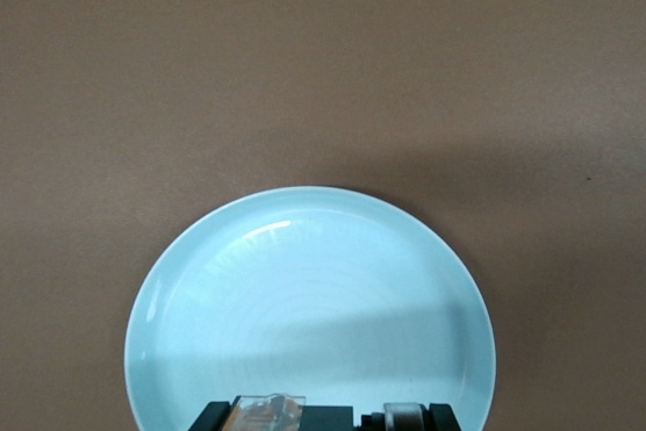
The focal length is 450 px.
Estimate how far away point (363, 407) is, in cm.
24.4
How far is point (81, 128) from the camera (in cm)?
22.1
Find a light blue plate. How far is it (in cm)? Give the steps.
Location: (321, 295)
Opposite edges: (131, 319), (487, 313)
Size in pixels = √((487 − 131)² + (319 − 313)²) = 356 px
Real size ≈ 17.4 cm
Depth = focal length × real size ÷ size in pixels = 450 × 17.4 ÷ 356 = 22.0 cm
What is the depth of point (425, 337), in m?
0.24
